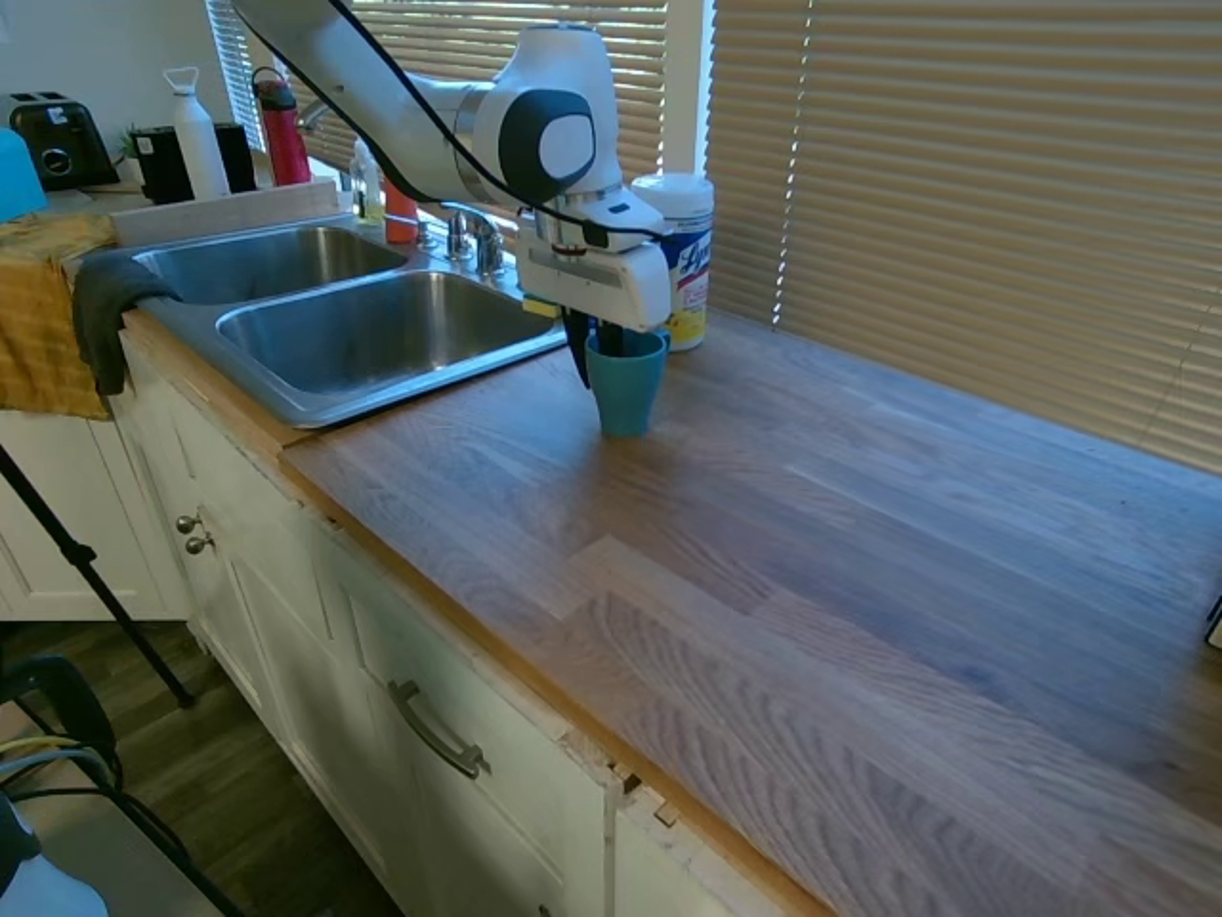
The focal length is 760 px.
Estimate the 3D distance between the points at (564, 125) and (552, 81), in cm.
3.9
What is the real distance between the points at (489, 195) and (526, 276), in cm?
20.2
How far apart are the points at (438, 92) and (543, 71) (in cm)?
8.7
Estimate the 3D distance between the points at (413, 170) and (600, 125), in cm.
16.2
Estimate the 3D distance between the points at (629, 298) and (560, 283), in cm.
10.3
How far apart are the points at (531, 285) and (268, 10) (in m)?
0.40
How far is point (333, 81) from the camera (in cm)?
54.8
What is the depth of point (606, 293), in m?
0.72
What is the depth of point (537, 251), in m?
0.78
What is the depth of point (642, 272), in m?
0.67
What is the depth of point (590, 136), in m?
0.61
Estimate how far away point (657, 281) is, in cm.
68.1
